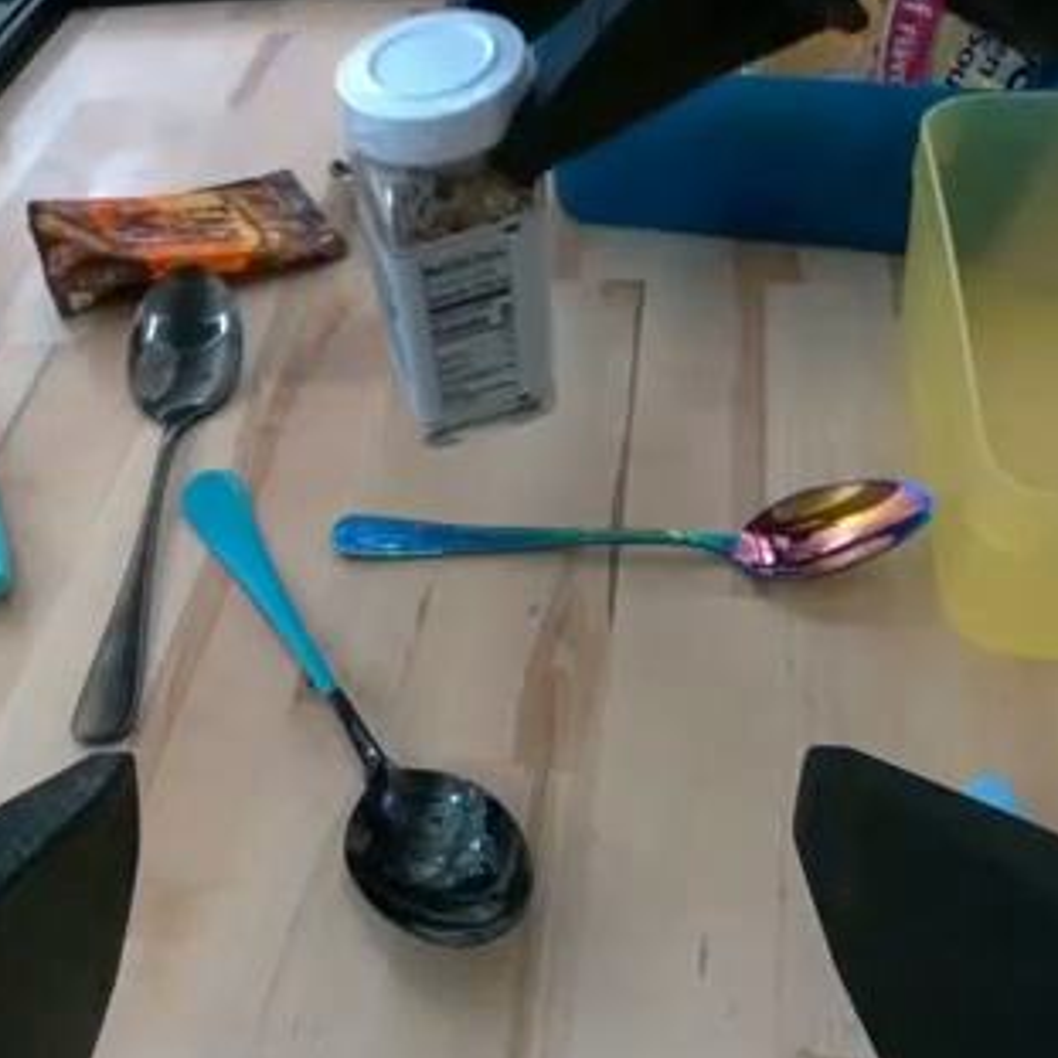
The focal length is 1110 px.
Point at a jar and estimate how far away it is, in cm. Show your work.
Position in the image: (440, 76)
Opposite edges: (362, 237), (547, 211)
Apparent size = √((547 - 362)² + (237 - 211)²) = 187 px
Real size ≈ 4.6 cm
Distance = focal length · real size / apparent size = 1110 · 4.6 / 187 = 27.3 cm
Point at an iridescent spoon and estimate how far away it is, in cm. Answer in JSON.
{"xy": [848, 522], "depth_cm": 31.2}
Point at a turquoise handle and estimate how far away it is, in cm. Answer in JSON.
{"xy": [212, 501], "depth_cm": 37.1}
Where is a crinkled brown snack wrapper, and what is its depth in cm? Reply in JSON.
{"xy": [243, 229], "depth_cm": 47.0}
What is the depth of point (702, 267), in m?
0.426
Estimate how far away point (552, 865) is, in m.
0.275
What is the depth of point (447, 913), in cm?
24.9
